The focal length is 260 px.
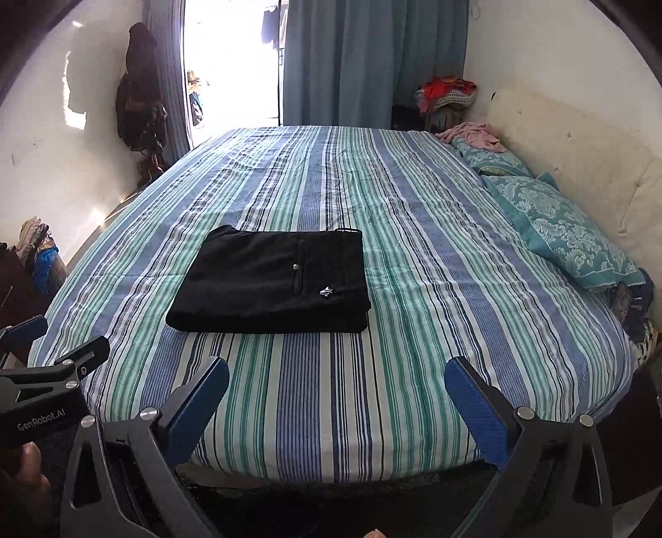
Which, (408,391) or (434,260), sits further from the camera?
(434,260)

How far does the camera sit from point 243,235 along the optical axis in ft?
1.55

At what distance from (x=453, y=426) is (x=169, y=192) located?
1.04 meters

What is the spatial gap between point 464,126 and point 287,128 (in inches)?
45.23

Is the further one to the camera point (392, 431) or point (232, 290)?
point (232, 290)

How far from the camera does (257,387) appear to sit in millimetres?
303

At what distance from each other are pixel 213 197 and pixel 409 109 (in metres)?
2.15

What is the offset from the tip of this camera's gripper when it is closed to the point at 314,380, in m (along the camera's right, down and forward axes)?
(-0.028, 0.090, 0.190)

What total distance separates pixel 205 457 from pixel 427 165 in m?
1.23

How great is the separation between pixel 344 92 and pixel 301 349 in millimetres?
2399

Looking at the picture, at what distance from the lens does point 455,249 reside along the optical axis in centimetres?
57.3

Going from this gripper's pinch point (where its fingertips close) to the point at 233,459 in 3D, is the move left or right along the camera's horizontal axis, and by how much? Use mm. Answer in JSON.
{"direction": "left", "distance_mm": 125}

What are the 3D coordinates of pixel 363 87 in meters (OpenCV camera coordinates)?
(0.255, -1.751, 1.748)

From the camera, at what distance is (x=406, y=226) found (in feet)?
2.08

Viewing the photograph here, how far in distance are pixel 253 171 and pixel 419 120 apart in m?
1.94

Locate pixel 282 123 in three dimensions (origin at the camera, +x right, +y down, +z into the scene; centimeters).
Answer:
(-51.7, -157.7, 209.5)

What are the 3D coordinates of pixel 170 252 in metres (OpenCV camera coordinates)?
(-0.390, -0.076, 0.509)

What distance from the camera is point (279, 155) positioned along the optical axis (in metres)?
0.99

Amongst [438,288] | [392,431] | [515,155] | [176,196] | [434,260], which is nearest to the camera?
[392,431]

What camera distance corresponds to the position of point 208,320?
340mm

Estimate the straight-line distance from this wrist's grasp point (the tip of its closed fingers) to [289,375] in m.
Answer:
0.22

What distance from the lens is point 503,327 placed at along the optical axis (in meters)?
0.39

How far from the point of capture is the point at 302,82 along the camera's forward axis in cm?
179.2

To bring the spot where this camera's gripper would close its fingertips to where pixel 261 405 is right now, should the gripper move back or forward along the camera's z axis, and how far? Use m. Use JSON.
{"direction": "forward", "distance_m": 0.155}

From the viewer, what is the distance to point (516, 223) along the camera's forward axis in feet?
2.16

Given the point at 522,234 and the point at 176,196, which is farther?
the point at 176,196

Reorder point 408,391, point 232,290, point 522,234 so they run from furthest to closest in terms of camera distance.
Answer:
point 522,234, point 232,290, point 408,391
